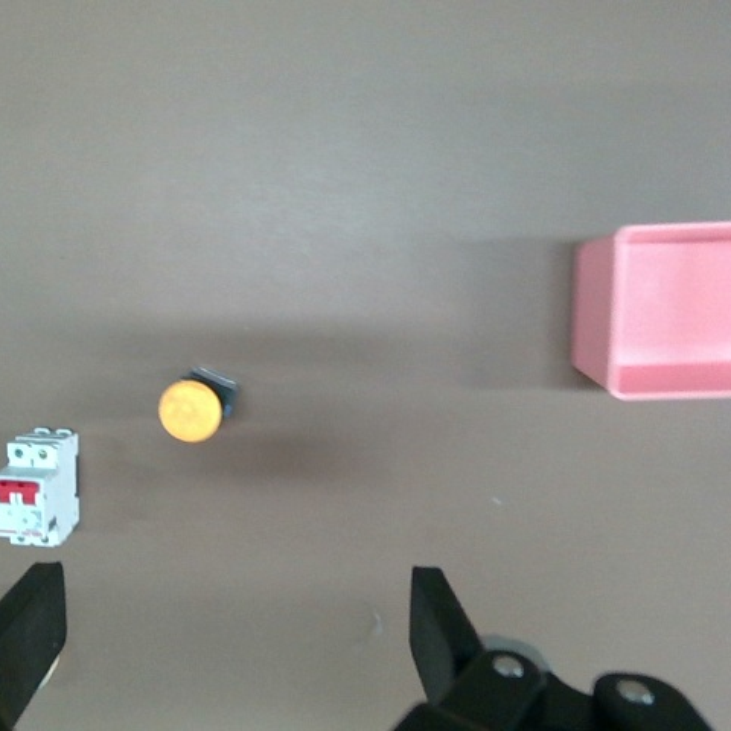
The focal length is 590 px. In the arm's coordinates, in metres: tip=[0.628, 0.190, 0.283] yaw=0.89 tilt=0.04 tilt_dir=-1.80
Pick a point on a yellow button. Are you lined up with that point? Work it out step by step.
Yellow button: pixel (189, 410)
Where the gripper would land: (276, 396)
Error right in the image: about -0.052 m
Error up in the image: about 0.007 m (as if seen from straight overhead; perspective puts the point's pixel below the landing spot)
Image right, in the arm's axes = (cos(yaw), sin(yaw)) = (cos(0.89), sin(0.89)) = (0.629, 0.777)
Image up, in the arm's axes = (-sin(yaw), cos(yaw)) = (-0.777, 0.629)
Move = error right * image right + error up * image up = -0.052 * (0.629, 0.777) + 0.007 * (-0.777, 0.629) = (-0.038, -0.036) m
New position = tip + move = (0.628, 0.190) + (-0.038, -0.036) = (0.590, 0.154) m
Length of the move = sqrt((-0.038)^2 + (-0.036)^2) = 0.052 m
Lined up (within 0.02 m)? 0.052 >= 0.02, so no
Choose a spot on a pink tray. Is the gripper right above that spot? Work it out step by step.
Pink tray: pixel (669, 297)
Where the gripper would land: (276, 396)
Error right in the image: about 0.289 m
Error up in the image: about 0.072 m
Image right, in the arm's axes = (cos(yaw), sin(yaw)) = (cos(0.89), sin(0.89)) = (0.629, 0.777)
Image up, in the arm's axes = (-sin(yaw), cos(yaw)) = (-0.777, 0.629)
Move = error right * image right + error up * image up = 0.289 * (0.629, 0.777) + 0.072 * (-0.777, 0.629) = (0.126, 0.270) m
New position = tip + move = (0.628, 0.190) + (0.126, 0.270) = (0.754, 0.460) m
Length of the move = sqrt(0.126^2 + 0.270^2) = 0.298 m
Lined up (within 0.02 m)? 0.298 >= 0.02, so no
